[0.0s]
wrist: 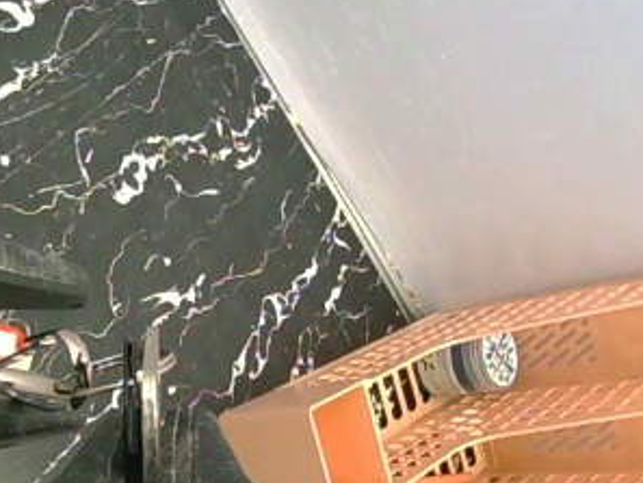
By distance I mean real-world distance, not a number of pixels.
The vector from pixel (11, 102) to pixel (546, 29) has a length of 374mm.
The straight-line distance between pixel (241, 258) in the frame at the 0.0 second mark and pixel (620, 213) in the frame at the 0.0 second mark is 297mm.
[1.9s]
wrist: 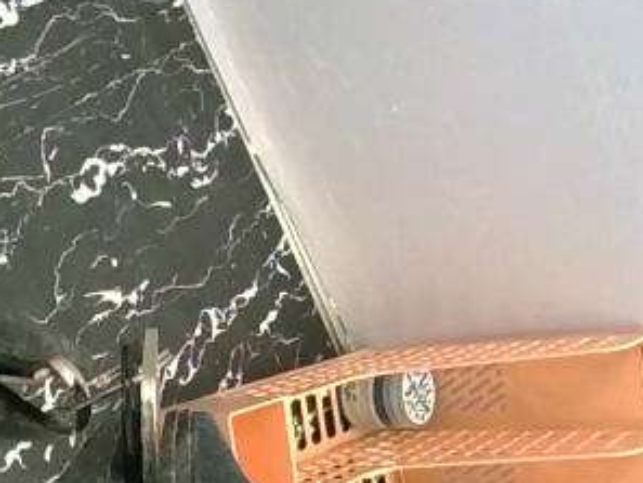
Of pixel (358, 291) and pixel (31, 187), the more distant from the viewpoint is pixel (358, 291).
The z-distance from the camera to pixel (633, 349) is 723mm.
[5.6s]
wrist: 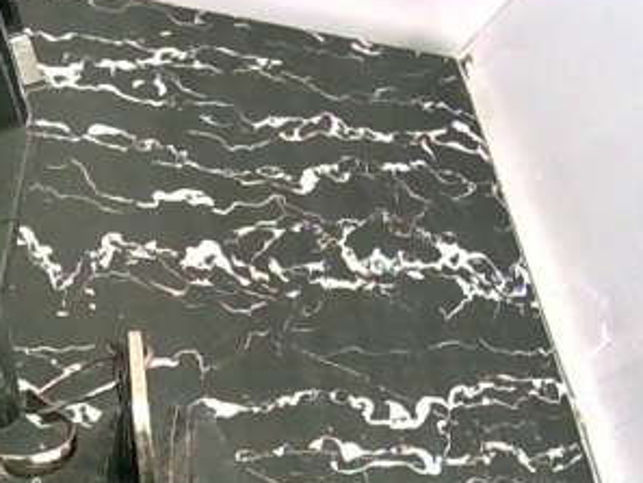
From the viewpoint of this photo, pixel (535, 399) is 779mm away.
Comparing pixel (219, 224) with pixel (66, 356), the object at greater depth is pixel (219, 224).
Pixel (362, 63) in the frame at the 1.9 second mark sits 720mm from the camera.
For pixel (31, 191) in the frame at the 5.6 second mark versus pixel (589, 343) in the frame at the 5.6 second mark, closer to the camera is pixel (31, 191) in the frame at the 5.6 second mark.
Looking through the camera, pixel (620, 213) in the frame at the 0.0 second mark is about 702mm away.
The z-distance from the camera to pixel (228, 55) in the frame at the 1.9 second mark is 754mm.
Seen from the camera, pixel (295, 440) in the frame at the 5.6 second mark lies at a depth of 626mm.
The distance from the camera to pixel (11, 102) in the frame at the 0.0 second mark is 520mm.
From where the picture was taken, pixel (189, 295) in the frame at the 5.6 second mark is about 640mm away.
